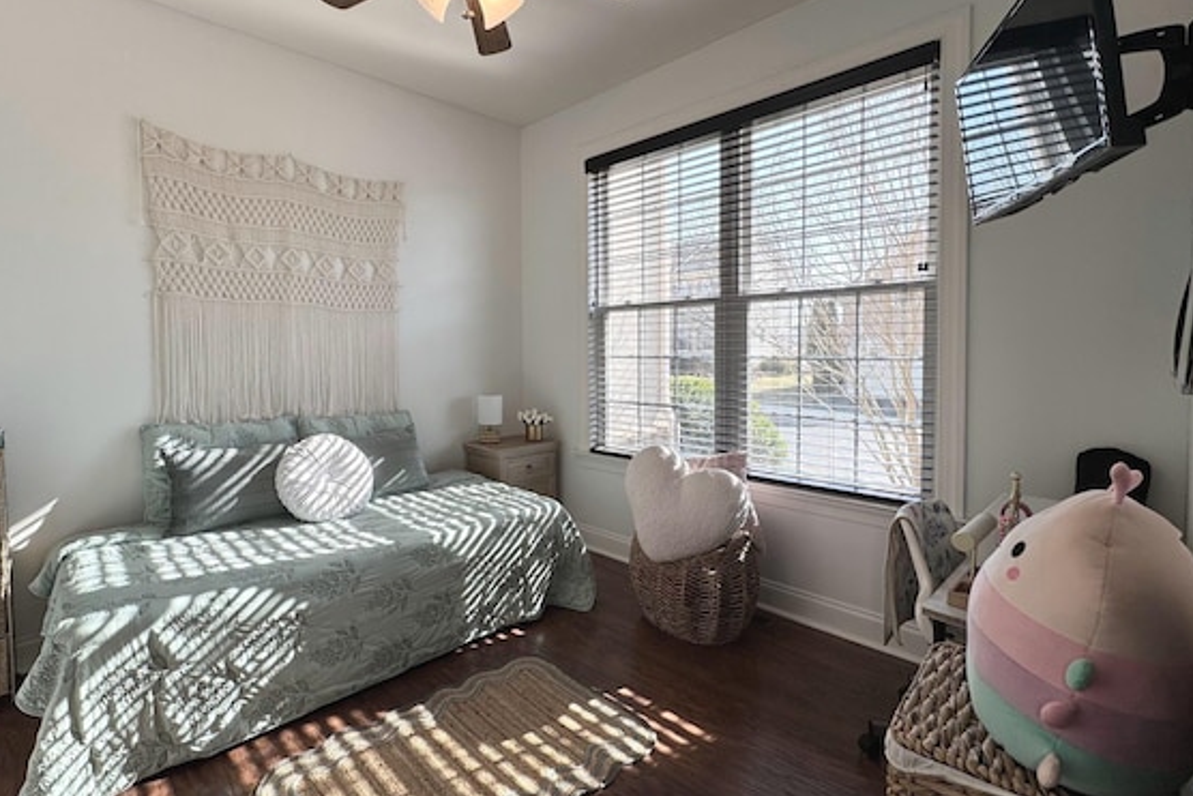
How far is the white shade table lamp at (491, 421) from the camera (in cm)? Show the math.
Edge pixels: (489, 394), (489, 442)
Actual size ≈ 31.2 cm
Apparent size = 442 - 394 = 48 px
Focal length ≈ 560 px
Depth = focal length × actual size / apparent size = 560 × 31.2 / 48 = 364.0 cm
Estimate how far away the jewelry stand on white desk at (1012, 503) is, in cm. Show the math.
Edge pixels: (1020, 473), (1000, 535)
Actual size ≈ 17.5 cm
Apparent size = √((1020 - 1000)² + (535 - 473)²) = 65 px
Depth = focal length × actual size / apparent size = 560 × 17.5 / 65 = 150.8 cm
